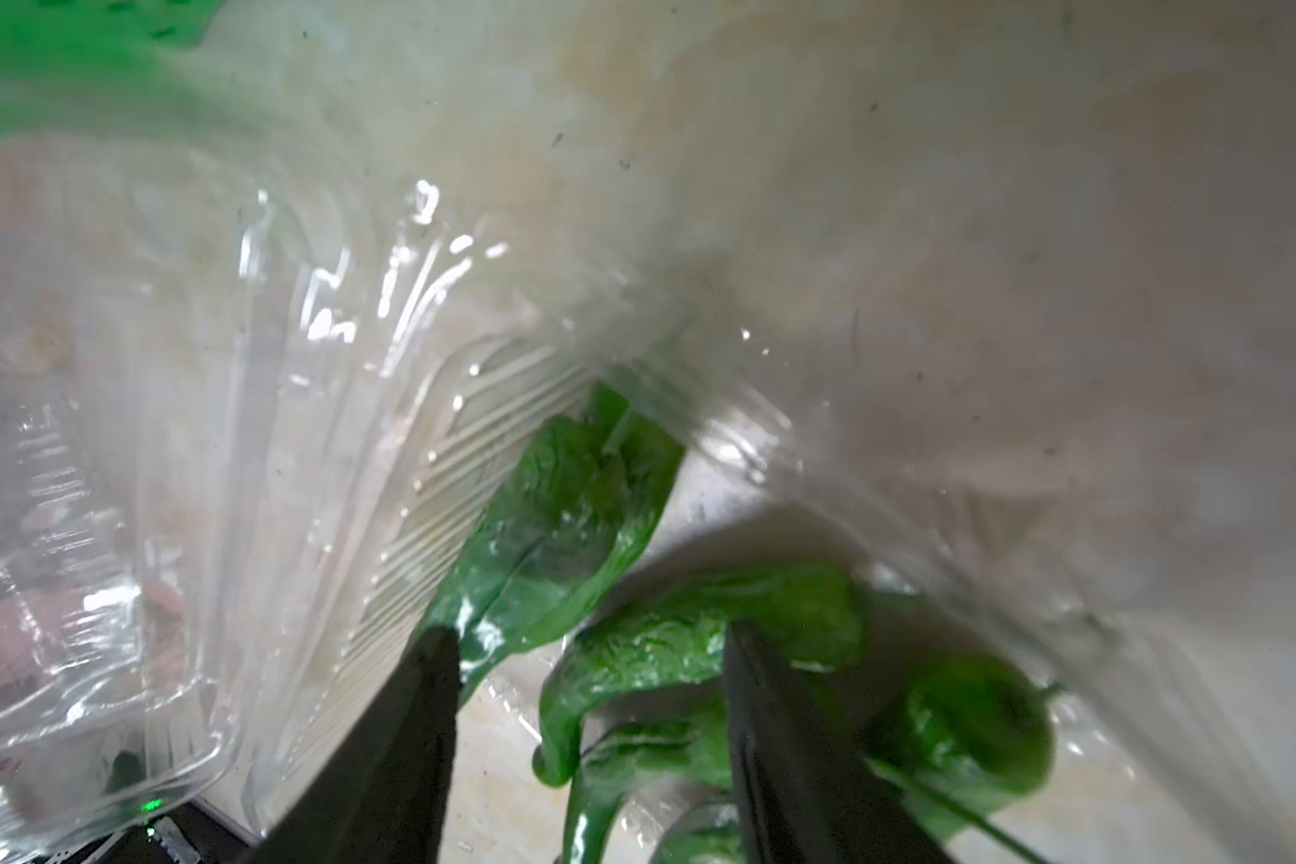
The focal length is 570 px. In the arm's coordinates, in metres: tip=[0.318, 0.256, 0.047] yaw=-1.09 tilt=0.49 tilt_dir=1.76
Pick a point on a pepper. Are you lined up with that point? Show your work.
Pepper: pixel (654, 644)
Spot straight below the gripper: (664, 537)
Offset right in the image ~ 0.004 m
Offset up in the image ~ -0.012 m
Image right, in the arm's axes = (cos(yaw), sin(yaw)) = (cos(-1.09), sin(-1.09)) = (0.462, -0.887)
Image up, in the arm's axes = (-sin(yaw), cos(yaw)) = (0.887, 0.462)
Move = offset right * image right + offset up * image up = 0.004 * (0.462, -0.887) + (-0.012) * (0.887, 0.462) = (-0.009, -0.009) m
Goal = tip + move = (0.318, 0.256) + (-0.009, -0.009) = (0.309, 0.247) m
Distance to move = sqrt((-0.009)**2 + (-0.009)**2) = 0.013 m
Lined up (within 0.02 m)? 0.013 < 0.02, so yes
